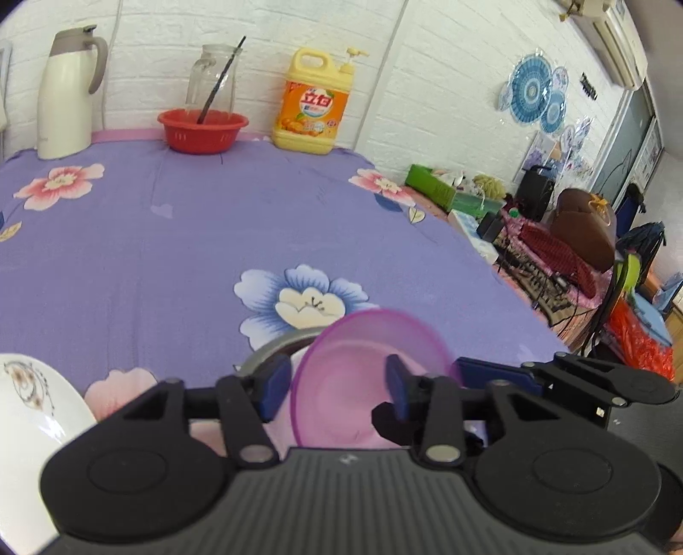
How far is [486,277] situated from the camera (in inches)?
17.28

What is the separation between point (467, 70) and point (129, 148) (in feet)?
3.11

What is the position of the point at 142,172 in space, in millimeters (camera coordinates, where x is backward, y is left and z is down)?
(-392, 326, -172)

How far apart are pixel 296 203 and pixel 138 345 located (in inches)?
11.93

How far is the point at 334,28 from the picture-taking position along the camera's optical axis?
0.57 meters

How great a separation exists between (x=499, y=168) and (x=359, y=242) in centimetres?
105.1

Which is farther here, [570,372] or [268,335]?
[268,335]

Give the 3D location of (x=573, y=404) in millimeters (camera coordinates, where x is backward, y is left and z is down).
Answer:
(-124, -111, 61)

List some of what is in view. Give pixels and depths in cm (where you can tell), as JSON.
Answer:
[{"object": "red basket", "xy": [203, 130], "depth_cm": 45.6}, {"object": "translucent pink bowl", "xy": [354, 376]}, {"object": "white thermos", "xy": [64, 98]}, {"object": "purple floral tablecloth", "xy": [171, 239], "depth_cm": 29.4}, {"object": "yellow detergent bottle", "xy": [314, 103], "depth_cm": 58.8}, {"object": "white patterned plate", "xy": [30, 410]}]

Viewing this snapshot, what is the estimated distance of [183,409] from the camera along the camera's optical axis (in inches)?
2.96

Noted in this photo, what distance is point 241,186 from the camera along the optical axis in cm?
43.8

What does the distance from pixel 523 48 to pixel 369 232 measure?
3.416 feet

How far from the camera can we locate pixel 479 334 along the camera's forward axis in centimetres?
32.9

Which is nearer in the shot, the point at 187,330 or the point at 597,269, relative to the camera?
the point at 187,330

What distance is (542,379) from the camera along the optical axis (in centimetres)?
14.7

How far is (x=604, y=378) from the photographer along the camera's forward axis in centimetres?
12.5

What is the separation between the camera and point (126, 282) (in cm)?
23.0

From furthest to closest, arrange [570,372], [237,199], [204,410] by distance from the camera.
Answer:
[237,199] → [570,372] → [204,410]
